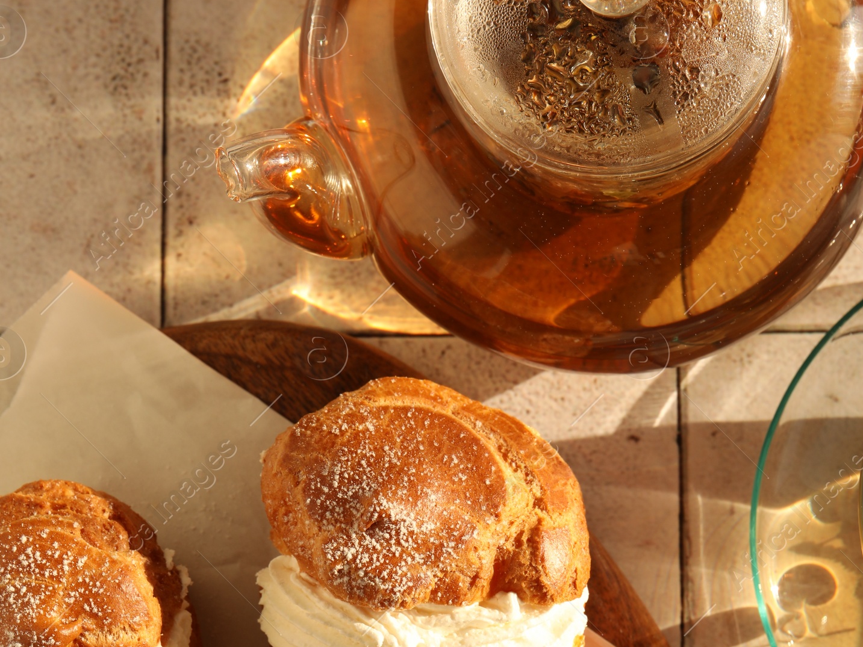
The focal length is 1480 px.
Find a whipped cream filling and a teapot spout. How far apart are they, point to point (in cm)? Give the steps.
Whipped cream filling: pixel (417, 641), depth: about 30.3 cm
Teapot spout: pixel (299, 188), depth: about 29.3 cm
Offset across the image: about 9.3 cm
Depth offset = 30.3 - 29.3 = 1.0 cm
Straight-line distance = sqrt(offset across the image^2 + depth offset^2) = sqrt(9.3^2 + 1.0^2) = 9.4 cm
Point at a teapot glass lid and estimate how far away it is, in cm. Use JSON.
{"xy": [609, 7], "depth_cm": 25.1}
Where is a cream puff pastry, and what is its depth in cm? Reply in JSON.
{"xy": [422, 566], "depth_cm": 30.1}
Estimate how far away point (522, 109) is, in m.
0.260
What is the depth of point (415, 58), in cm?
28.1
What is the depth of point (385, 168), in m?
0.287
